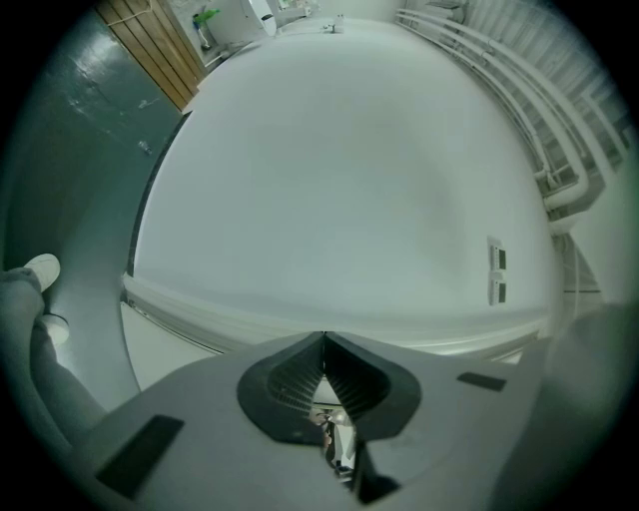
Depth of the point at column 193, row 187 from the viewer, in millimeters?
About 378 mm.

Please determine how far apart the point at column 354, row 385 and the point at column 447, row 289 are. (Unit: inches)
Estimated: 16.0 in.

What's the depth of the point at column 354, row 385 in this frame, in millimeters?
74 mm.

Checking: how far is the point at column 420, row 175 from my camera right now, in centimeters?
Somewhere near 34.6 cm.

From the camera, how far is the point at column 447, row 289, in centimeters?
About 32.6 cm.

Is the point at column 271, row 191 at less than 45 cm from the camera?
Yes.

